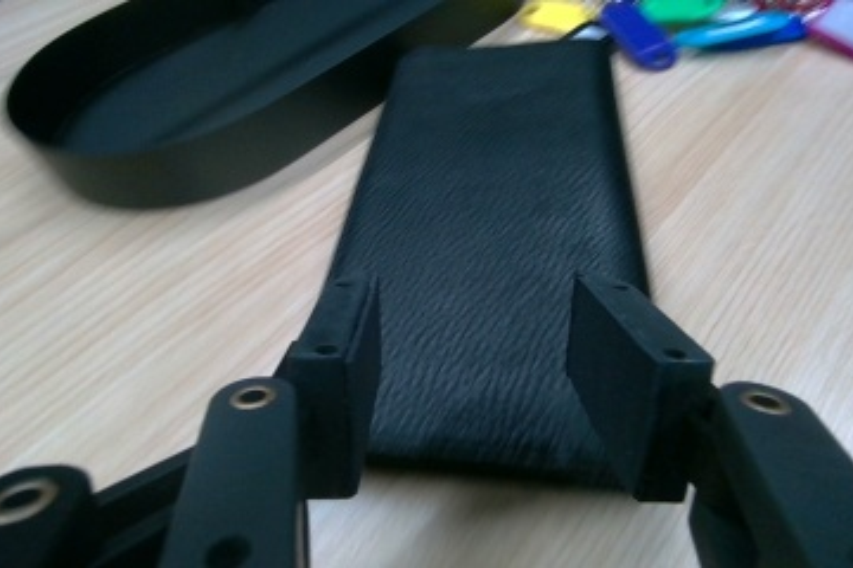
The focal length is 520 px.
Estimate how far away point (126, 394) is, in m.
0.161
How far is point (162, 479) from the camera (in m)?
0.064
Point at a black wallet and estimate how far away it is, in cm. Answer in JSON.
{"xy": [494, 207], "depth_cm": 17.4}
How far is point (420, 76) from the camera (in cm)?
22.6
